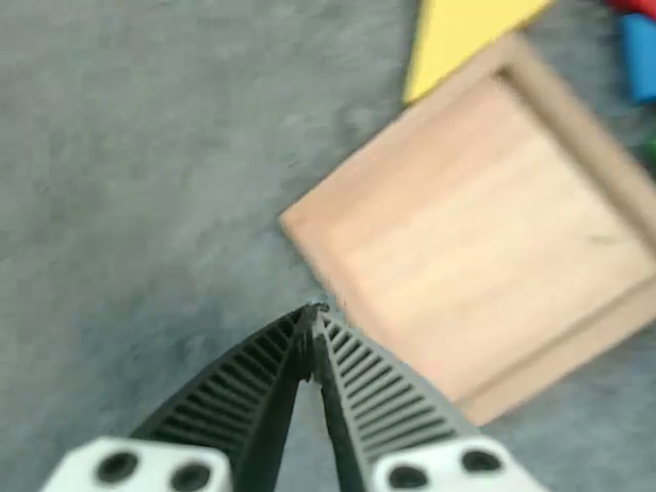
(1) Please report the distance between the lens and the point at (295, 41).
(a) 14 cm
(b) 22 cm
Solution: b
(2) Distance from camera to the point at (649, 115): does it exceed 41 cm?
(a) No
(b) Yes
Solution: a
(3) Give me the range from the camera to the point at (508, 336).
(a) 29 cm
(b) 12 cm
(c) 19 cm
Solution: c
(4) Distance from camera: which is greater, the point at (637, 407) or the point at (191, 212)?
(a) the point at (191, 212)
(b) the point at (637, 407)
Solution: a
